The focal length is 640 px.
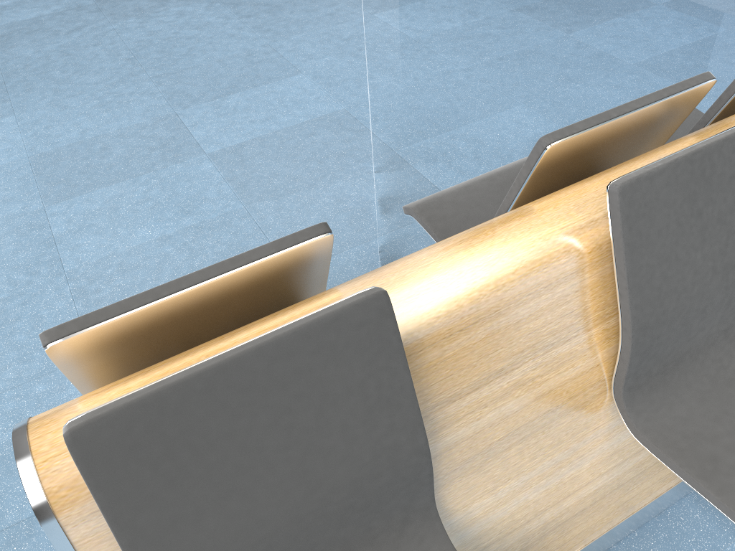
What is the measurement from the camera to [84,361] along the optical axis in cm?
104

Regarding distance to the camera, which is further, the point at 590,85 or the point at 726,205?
the point at 590,85

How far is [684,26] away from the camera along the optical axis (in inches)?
145

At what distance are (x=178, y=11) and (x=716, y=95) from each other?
3.40 meters

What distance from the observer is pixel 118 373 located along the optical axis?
3.74 ft

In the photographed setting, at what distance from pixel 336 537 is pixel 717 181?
98cm

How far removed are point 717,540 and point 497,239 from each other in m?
0.99

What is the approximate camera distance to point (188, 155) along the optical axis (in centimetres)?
300

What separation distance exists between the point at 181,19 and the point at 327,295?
12.4 ft

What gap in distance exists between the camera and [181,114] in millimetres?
3296

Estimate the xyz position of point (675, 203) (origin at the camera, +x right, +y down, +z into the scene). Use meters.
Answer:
(0.58, -0.14, 1.20)

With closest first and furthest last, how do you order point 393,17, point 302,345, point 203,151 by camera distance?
point 302,345, point 203,151, point 393,17

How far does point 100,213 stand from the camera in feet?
8.85

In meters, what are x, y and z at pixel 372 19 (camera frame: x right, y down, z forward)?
(0.03, -1.63, 4.06)

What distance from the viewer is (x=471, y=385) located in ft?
3.91

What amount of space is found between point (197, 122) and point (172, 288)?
242cm

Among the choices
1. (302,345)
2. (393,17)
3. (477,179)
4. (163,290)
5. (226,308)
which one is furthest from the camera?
(393,17)

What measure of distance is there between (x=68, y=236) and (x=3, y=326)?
494mm

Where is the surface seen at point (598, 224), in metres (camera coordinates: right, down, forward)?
(0.45, -0.10, 1.25)

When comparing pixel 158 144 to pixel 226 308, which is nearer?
pixel 226 308

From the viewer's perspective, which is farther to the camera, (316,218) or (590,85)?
(590,85)

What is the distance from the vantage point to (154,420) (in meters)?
0.87

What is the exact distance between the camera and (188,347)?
1.20m
